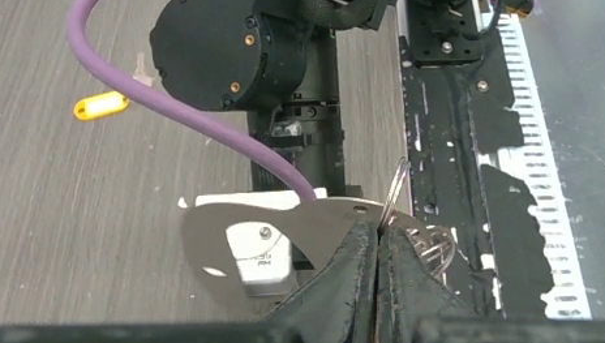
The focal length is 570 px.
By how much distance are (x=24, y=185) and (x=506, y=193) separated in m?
0.41

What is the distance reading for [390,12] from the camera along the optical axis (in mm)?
585

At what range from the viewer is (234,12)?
0.830ft

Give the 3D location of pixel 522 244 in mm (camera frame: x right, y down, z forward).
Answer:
(175, 58, 430)

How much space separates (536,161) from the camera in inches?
18.52

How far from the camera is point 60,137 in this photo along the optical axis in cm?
53.6

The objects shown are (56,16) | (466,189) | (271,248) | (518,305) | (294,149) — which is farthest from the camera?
(56,16)

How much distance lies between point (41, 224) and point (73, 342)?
19.47 inches

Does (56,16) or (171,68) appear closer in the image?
(171,68)

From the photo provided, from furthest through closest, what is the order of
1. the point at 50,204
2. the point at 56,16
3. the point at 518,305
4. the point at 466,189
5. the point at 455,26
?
the point at 56,16, the point at 455,26, the point at 50,204, the point at 466,189, the point at 518,305

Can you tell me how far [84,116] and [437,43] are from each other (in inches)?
13.30

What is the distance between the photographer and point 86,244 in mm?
476

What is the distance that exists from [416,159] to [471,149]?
0.05 meters

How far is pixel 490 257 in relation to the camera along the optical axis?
431mm

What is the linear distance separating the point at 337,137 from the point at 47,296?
269 mm

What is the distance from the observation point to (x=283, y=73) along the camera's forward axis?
27.0cm

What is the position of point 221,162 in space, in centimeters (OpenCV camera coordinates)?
(-6.8, -0.8, 50.4)

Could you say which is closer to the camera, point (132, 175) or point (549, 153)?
point (549, 153)

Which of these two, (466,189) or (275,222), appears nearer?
(275,222)

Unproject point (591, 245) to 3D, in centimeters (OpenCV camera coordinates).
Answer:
(23.1, 6.0, 42.3)

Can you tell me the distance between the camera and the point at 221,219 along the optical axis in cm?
25.9

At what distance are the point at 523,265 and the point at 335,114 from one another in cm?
20.7

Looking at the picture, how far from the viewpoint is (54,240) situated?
481 millimetres
